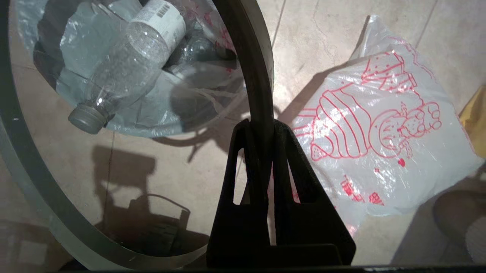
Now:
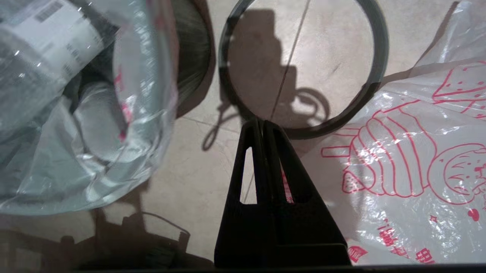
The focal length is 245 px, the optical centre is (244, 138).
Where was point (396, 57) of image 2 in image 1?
[342, 58]
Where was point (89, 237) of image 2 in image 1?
[97, 222]
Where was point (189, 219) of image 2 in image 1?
[189, 197]
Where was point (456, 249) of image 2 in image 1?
[394, 189]
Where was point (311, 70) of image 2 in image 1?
[284, 68]
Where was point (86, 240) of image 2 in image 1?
[94, 226]
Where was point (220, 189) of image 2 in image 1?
[216, 168]
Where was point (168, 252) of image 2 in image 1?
[171, 227]
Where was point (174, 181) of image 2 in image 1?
[177, 164]
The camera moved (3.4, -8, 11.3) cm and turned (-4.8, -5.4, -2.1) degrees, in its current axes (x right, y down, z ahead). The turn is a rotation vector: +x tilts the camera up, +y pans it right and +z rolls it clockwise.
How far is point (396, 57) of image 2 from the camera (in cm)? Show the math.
Match in image 1: (342, 58)
Lens distortion: small
Without the rotation = (342, 58) rotated by (4.8, 5.4, 2.1) degrees = (377, 35)
Shift in y = 35 − 57 = -22 px
Pixels from centre = 35 − 138 = -103 px
Depth = (focal length × move down − pixels from centre × move ahead) ÷ shift = (245 × (-8) − (-103) × 11.3) ÷ (-22) = (-1960 − (-1163.9)) ÷ (-22) = -796.1 ÷ (-22) = 36.2 cm
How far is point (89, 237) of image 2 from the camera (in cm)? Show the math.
Match in image 1: (97, 222)
Lens distortion: small
Without the rotation = (97, 222) rotated by (4.8, 5.4, 2.1) degrees = (127, 192)
Shift in y = 192 − 237 = -45 px
Pixels from centre = 192 − 138 = 54 px
Depth = (focal length × move down − pixels from centre × move ahead) ÷ shift = (245 × (-8) − 54 × 11.3) ÷ (-45) = (-1960 − 610.2) ÷ (-45) = -2570.2 ÷ (-45) = 57.1 cm
